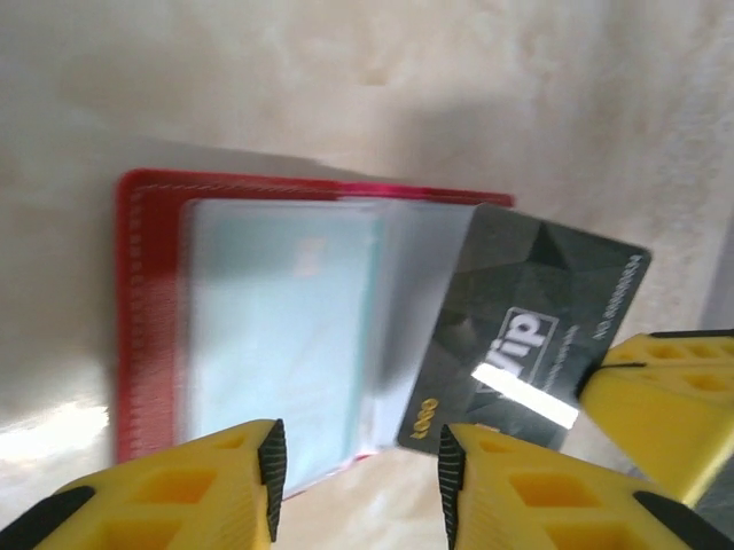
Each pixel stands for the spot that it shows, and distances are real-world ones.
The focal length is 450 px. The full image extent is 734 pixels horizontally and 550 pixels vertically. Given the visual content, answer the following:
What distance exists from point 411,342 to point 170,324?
0.294 feet

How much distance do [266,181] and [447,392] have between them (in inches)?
3.41

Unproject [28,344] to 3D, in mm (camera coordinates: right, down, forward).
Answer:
(-69, 14, 92)

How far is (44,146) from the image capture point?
8.6 centimetres

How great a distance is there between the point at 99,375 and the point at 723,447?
157 mm

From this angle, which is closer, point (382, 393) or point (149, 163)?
point (149, 163)

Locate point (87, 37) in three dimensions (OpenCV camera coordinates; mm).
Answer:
(-53, -47, 86)

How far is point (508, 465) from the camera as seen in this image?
0.071 meters

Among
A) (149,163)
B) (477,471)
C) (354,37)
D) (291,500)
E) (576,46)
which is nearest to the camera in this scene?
(477,471)

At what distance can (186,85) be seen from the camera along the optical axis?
0.329 feet

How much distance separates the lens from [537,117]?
7.86 inches

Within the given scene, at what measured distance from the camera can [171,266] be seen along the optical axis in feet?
0.331

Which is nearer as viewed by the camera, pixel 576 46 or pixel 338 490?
pixel 338 490

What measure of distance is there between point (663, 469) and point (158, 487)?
131 millimetres

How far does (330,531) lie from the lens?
0.577 feet

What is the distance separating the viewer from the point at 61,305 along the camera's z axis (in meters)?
0.095

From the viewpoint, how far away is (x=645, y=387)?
0.129 metres
